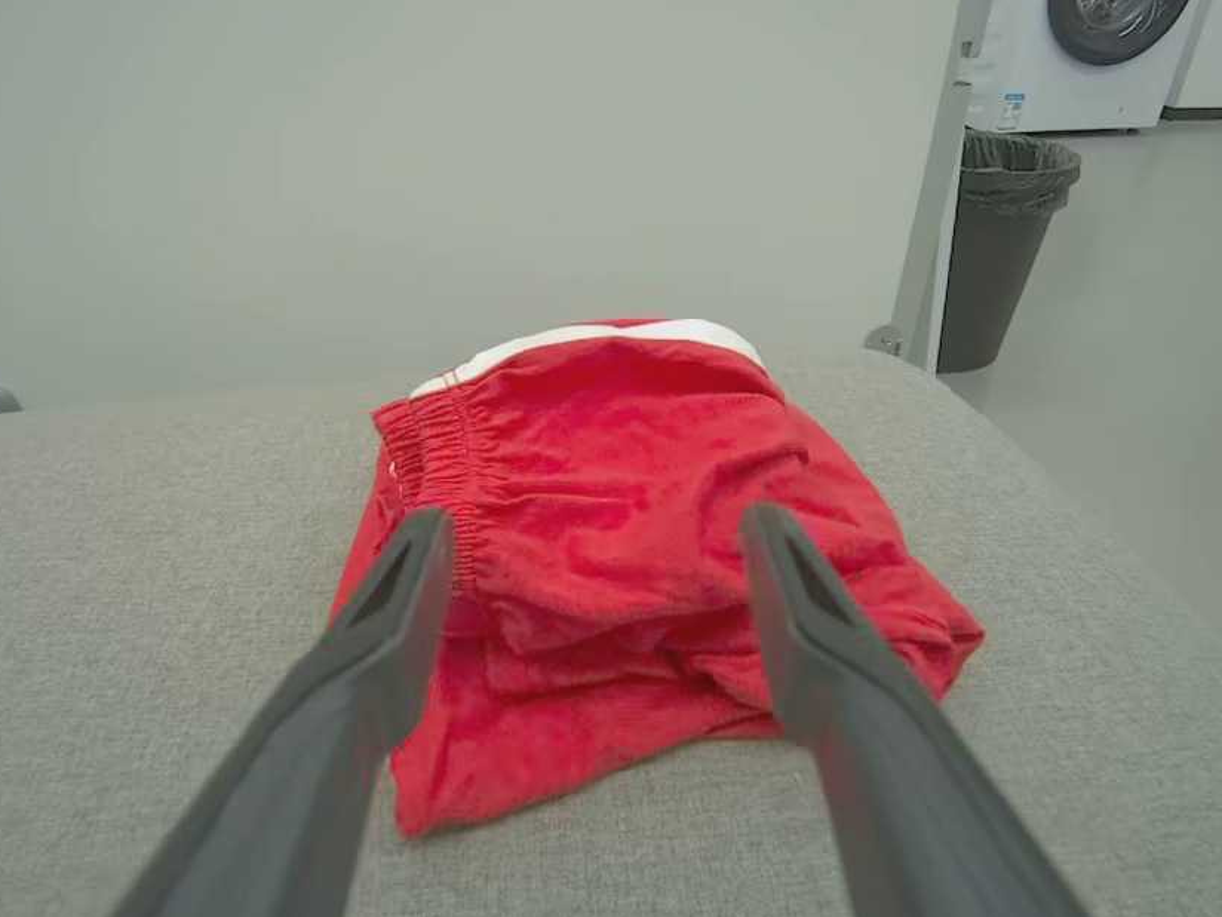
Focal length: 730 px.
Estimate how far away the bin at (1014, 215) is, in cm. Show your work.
Physical size ≈ 29.1 cm
Edges: (1000, 348), (1023, 137)
Size in pixels = sqrt((1023 - 1000)^2 + (348 - 137)^2) = 212 px
Depth = focal length * physical size / size in pixels = 730 * 29.1 / 212 = 100.2 cm
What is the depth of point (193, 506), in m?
0.315
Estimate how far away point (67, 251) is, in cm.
63.4
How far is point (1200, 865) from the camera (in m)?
0.194
